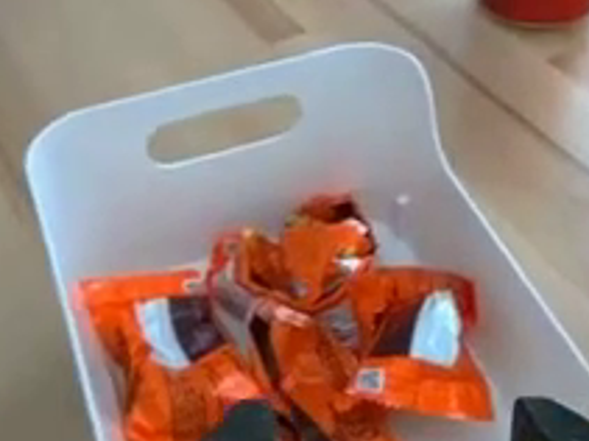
**Question:** What's the 3D distance the point at (99, 383) to the point at (152, 386)? Round it.
**Answer:** It comes to 4 cm.

**Question:** How much deeper does the point at (470, 149) sit in the image than the point at (99, 383)? Round it.
**Answer:** Depth difference is 16 cm.

**Question:** How far away from the viewer does the point at (34, 76) sit? Round it.
**Answer:** Its depth is about 46 cm.

**Question:** Camera distance of the point at (467, 355)? Round it.
**Answer:** It's about 29 cm away.

**Question:** Tell me the distance from the camera to the point at (152, 386). Round it.
**Answer:** The point at (152, 386) sits about 29 cm away.

